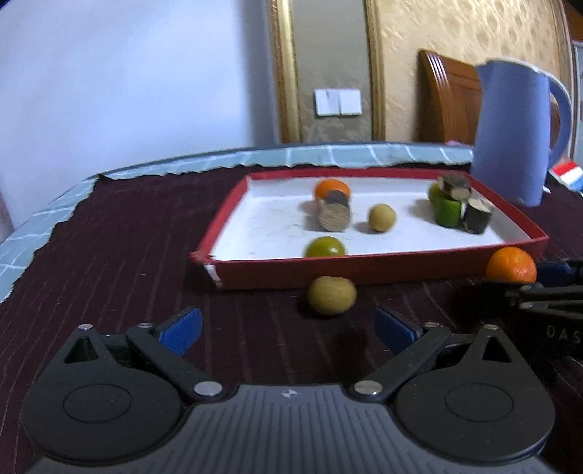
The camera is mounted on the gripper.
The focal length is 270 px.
### Seen from the wrist camera, is moving the red-edged white tray near column 258, row 236 toward the dark red striped cloth near column 114, row 267 a move to the right or to the left?
left

### Given a 76 mm finger opening, is the small yellow fruit near column 331, row 295 too wide?
no

### If the dark red striped cloth near column 114, row 267 stays put, which way does the small yellow fruit near column 331, row 295 go to reach it, right or left?
left

### As the frame is displayed, does the small yellow fruit near column 331, row 295 sit down or up from the orange near column 328, row 185?
down

### which way does the dark red striped cloth near column 114, row 267 move in the image to get to the orange near column 328, row 185, up or down?
up

### Measured from the camera, is the small yellow fruit near column 331, row 295 farther or closer than the orange near column 328, row 185?
closer

